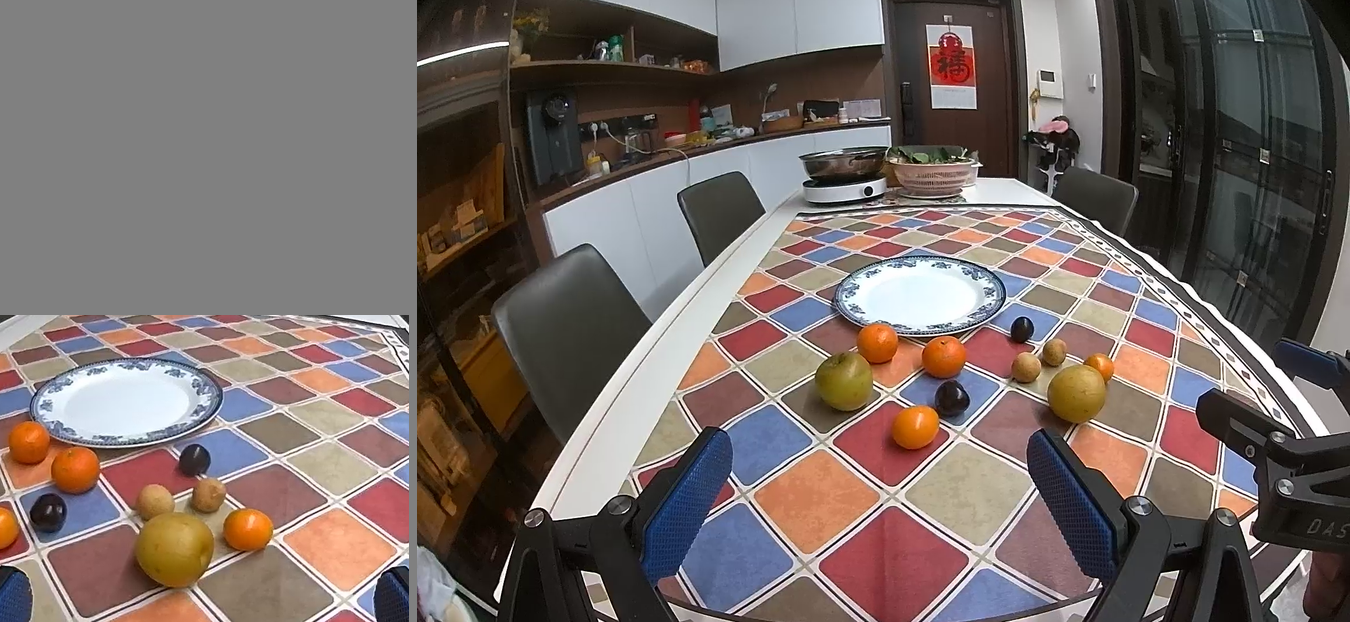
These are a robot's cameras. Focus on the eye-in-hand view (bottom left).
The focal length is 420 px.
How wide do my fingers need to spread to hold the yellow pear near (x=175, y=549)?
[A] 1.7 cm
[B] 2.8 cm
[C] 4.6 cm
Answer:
[C]
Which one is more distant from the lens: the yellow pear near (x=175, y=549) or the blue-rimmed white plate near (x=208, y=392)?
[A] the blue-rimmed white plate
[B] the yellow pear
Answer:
[A]
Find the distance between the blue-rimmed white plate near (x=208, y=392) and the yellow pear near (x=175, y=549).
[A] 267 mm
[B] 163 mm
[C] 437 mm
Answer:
[A]
